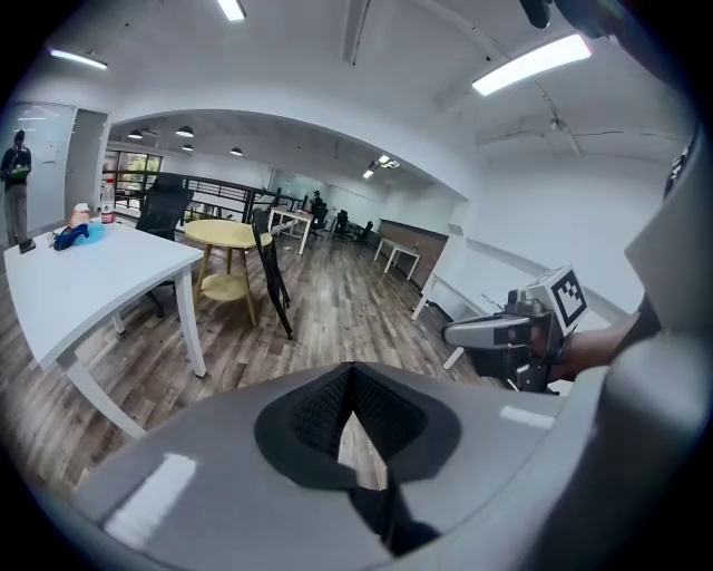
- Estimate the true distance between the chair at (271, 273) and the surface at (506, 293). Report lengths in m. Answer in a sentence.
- As the crow flies, the chair at (271, 273) to the surface at (506, 293) is 2.79 metres.
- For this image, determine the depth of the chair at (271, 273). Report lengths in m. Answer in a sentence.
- The distance from the camera to the chair at (271, 273) is 1.00 metres.
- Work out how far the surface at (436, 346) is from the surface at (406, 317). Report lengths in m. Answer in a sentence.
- The real-world distance between the surface at (436, 346) and the surface at (406, 317) is approximately 0.60 metres.
